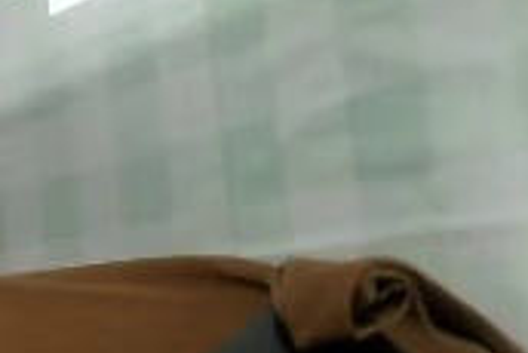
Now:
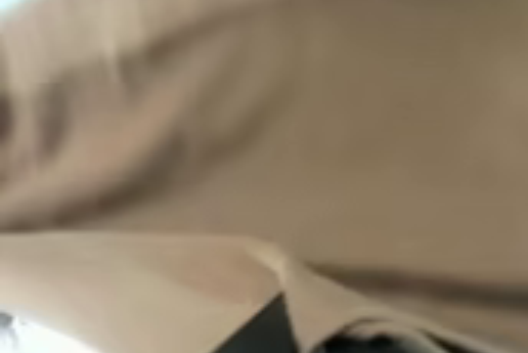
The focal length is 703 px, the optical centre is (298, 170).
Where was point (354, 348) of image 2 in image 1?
on the gripper
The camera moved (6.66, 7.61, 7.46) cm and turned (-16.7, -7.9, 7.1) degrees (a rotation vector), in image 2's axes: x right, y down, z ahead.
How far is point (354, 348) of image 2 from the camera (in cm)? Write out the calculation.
In image 1: it moves with the camera, so can't triangulate
Estimated depth ≈ 14.9 cm
